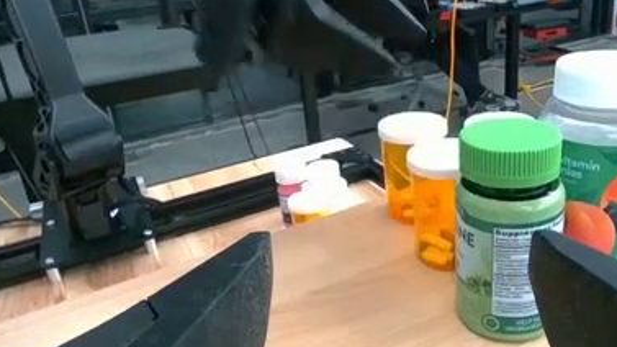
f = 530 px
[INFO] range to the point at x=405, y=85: 352 cm.
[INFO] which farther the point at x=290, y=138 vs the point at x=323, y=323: The point at x=290, y=138.
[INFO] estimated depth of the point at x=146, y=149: 351 cm.
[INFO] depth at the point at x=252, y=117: 360 cm.
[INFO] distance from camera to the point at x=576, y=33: 460 cm.
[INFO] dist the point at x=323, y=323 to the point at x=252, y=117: 337 cm.
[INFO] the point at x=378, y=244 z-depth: 35 cm.
